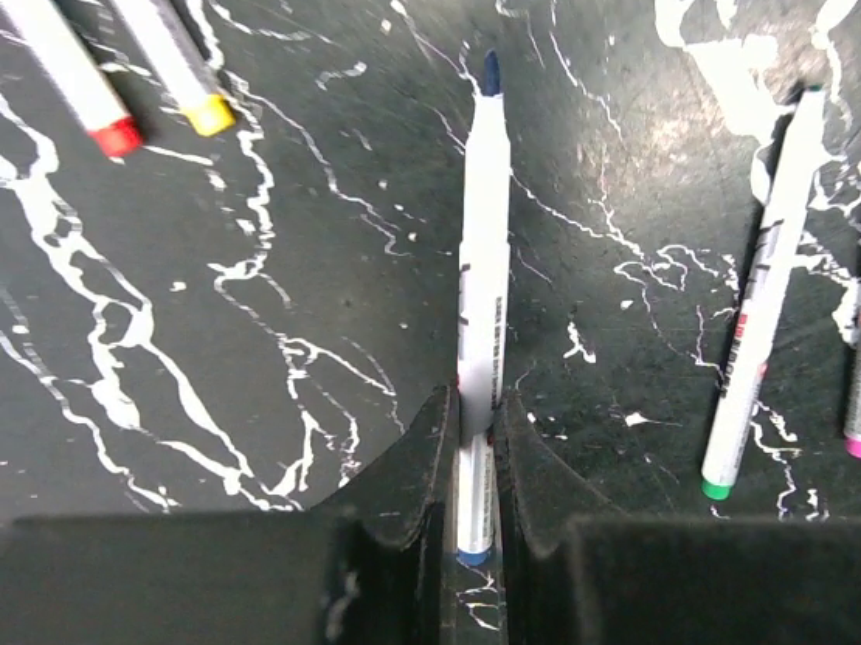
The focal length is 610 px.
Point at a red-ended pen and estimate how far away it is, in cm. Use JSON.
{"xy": [53, 42], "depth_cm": 14.8}
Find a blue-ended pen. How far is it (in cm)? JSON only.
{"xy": [484, 251], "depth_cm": 12.0}
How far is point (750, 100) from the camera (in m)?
0.152
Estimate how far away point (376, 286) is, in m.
0.183
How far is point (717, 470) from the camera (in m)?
0.197
